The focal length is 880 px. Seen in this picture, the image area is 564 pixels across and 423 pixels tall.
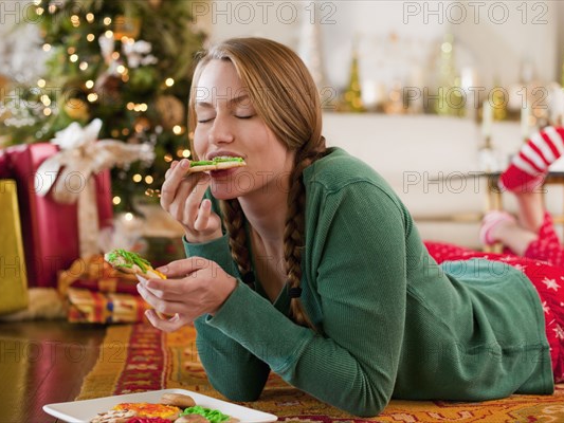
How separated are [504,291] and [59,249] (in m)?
1.90

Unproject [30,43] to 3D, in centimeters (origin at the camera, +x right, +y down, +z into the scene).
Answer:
(-123, -82, 432)

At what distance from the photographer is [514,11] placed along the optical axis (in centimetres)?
531

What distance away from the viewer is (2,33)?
4463mm

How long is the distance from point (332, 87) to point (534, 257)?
8.90 ft

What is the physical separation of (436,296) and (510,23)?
13.8 feet

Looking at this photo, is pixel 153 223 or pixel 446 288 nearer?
pixel 446 288

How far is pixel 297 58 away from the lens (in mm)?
1414

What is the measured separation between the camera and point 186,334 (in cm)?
256

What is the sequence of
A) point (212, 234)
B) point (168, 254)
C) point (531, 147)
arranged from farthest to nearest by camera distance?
point (168, 254), point (531, 147), point (212, 234)

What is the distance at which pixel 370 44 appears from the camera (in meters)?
5.11

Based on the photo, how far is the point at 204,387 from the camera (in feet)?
5.62

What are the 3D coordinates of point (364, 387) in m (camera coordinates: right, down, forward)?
(0.12, 0.26, 1.30)

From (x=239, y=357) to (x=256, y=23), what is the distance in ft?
11.9

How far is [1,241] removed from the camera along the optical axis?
2.90 meters

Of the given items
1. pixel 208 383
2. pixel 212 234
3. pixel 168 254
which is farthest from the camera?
pixel 168 254

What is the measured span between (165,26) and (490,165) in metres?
1.78

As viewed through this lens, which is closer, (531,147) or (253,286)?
(253,286)

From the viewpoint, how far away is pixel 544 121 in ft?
15.9

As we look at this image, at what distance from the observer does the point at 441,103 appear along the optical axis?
506 centimetres

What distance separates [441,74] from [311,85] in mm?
3885

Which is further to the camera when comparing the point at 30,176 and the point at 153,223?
the point at 153,223

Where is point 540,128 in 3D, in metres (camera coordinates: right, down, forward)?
(1.41, -0.45, 4.76)
